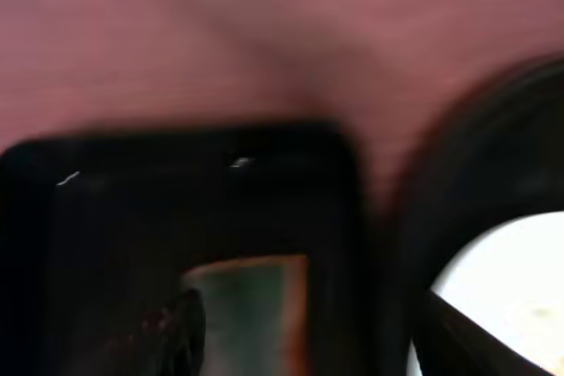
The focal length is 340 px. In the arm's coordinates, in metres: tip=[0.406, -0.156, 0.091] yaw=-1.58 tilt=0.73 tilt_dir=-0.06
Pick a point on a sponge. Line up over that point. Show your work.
Sponge: at (250, 307)
Spot straight below the gripper: (298, 296)
Offset right in the image ≈ -0.027 m
Offset up in the image ≈ -0.006 m
Image right, in the arm's axes = (cos(yaw), sin(yaw)) = (cos(-1.58), sin(-1.58)) = (-0.009, -1.000)
Image up, in the arm's axes = (-sin(yaw), cos(yaw)) = (1.000, -0.009)
Move = offset right × image right + offset up × image up = -0.027 × (-0.009, -1.000) + (-0.006) × (1.000, -0.009) = (-0.006, 0.027) m
Target = tip + move = (0.406, -0.156) + (-0.006, 0.027) = (0.400, -0.129) m
Length of the move = √((-0.006)² + 0.027²) = 0.028 m
Lined up to begin with (within 0.02 m)? 0.028 ≥ 0.02, so no
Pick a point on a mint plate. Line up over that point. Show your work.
Mint plate: at (546, 292)
Spot straight below the gripper: (298, 296)
Offset right in the image ≈ 0.140 m
Offset up in the image ≈ 0.003 m
Image right, in the arm's axes = (cos(yaw), sin(yaw)) = (cos(-1.58), sin(-1.58)) = (-0.009, -1.000)
Image up, in the arm's axes = (-sin(yaw), cos(yaw)) = (1.000, -0.009)
Move = offset right × image right + offset up × image up = 0.140 × (-0.009, -1.000) + 0.003 × (1.000, -0.009) = (0.002, -0.140) m
Target = tip + move = (0.406, -0.156) + (0.002, -0.140) = (0.408, -0.296) m
Length of the move = √(0.002² + (-0.140)²) = 0.140 m
Lined up to begin with (within 0.02 m)? 0.140 ≥ 0.02, so no
